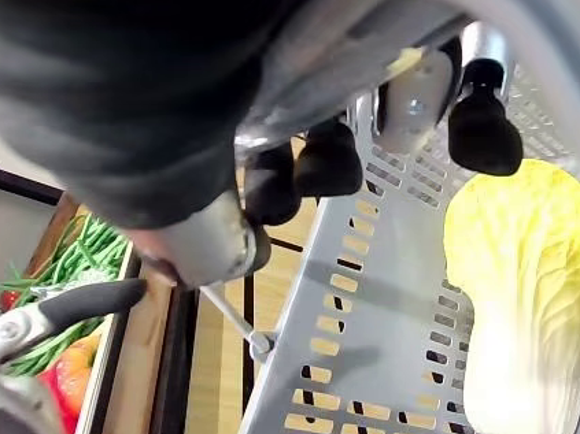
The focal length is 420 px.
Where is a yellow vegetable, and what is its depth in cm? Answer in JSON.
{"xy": [535, 253], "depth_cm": 24.4}
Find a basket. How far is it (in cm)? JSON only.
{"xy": [358, 388], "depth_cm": 25.3}
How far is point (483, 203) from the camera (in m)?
0.266
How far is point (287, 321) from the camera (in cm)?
23.6
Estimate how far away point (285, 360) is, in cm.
23.2
